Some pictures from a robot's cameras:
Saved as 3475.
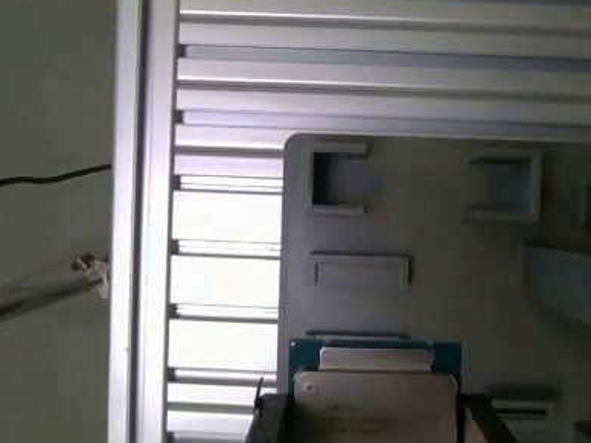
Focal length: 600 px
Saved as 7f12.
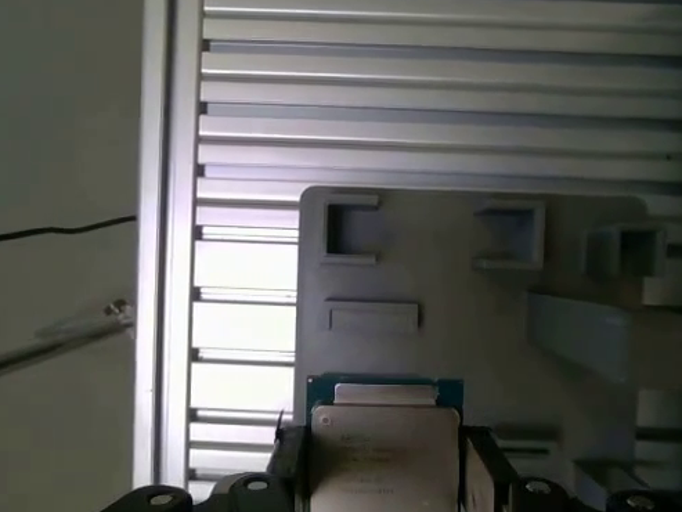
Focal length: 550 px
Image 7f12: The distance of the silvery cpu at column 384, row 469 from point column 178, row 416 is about 237 mm.
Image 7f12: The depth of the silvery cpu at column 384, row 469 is 153 mm.
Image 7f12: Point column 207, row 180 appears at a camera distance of 353 mm.
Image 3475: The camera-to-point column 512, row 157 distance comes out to 313 mm.
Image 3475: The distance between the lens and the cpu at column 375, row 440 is 154 mm.
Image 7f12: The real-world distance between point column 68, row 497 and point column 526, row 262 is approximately 1251 mm.
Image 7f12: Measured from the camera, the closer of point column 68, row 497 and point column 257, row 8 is point column 257, row 8.
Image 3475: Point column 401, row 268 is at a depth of 345 mm.
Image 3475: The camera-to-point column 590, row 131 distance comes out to 352 mm.
